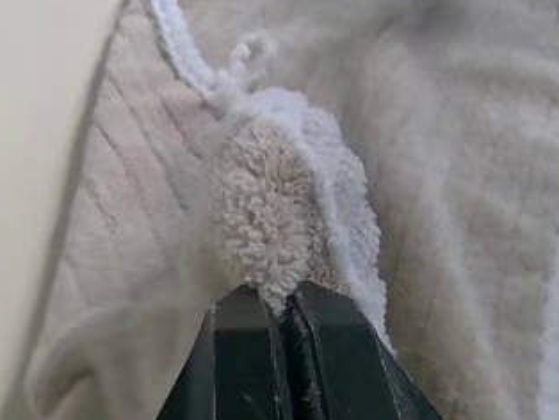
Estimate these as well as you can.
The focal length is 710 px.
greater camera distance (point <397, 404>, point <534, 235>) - point <534, 235>
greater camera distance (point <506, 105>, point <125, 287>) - point <506, 105>
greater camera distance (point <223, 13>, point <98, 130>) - point <223, 13>
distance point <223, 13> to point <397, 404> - 262 millimetres
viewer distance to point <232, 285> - 98 millimetres
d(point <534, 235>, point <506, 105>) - 66 millimetres
